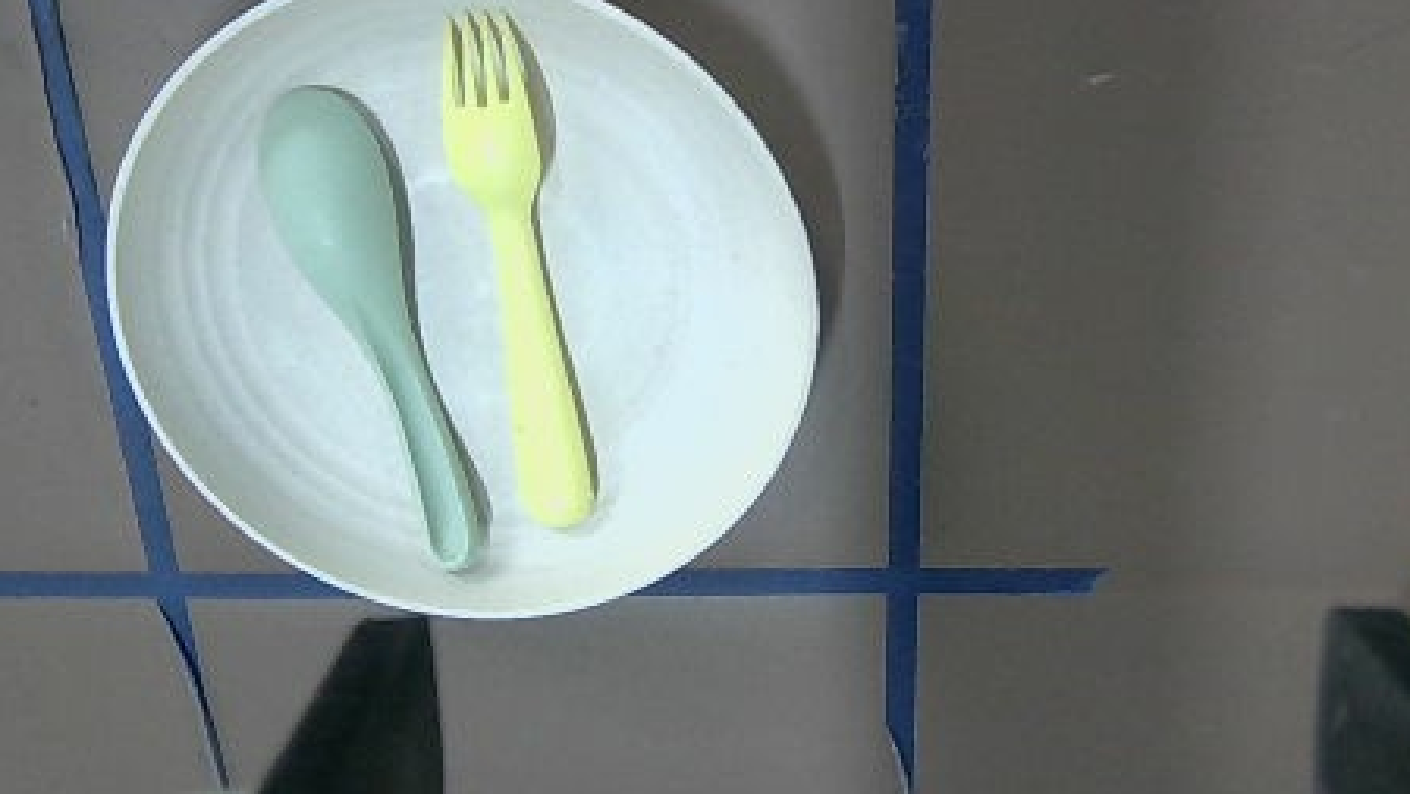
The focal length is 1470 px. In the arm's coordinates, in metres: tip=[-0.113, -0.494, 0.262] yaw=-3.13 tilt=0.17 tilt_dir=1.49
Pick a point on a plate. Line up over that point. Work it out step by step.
Plate: pixel (686, 265)
Where the gripper would land: (845, 75)
Gap right in the picture ≈ -0.047 m
Gap up in the picture ≈ -0.054 m
Picture right, in the arm's axes = (cos(yaw), sin(yaw)) = (cos(-3.13), sin(-3.13)) = (-1.000, -0.012)
Picture up, in the arm's axes = (-sin(yaw), cos(yaw)) = (0.012, -1.000)
Move = gap right × picture right + gap up × picture up = -0.047 × (-1.000, -0.012) + (-0.054) × (0.012, -1.000) = (0.046, 0.055) m
Goal = tip + move = (-0.113, -0.494) + (0.046, 0.055) = (-0.067, -0.439) m
Length of the move = √(0.046² + 0.055²) = 0.072 m
Lined up before moving (within 0.02 m)? 0.072 ≥ 0.02, so no
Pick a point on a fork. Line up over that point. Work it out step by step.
Fork: pixel (529, 312)
Where the gripper would land: (845, 75)
Gap right in the picture ≈ -0.091 m
Gap up in the picture ≈ -0.065 m
Picture right, in the arm's axes = (cos(yaw), sin(yaw)) = (cos(-3.13), sin(-3.13)) = (-1.000, -0.012)
Picture up, in the arm's axes = (-sin(yaw), cos(yaw)) = (0.012, -1.000)
Move = gap right × picture right + gap up × picture up = -0.091 × (-1.000, -0.012) + (-0.065) × (0.012, -1.000) = (0.090, 0.066) m
Goal = tip + move = (-0.113, -0.494) + (0.090, 0.066) = (-0.023, -0.428) m
Length of the move = √(0.090² + 0.066²) = 0.112 m
Lined up before moving (within 0.02 m)? 0.112 ≥ 0.02, so no
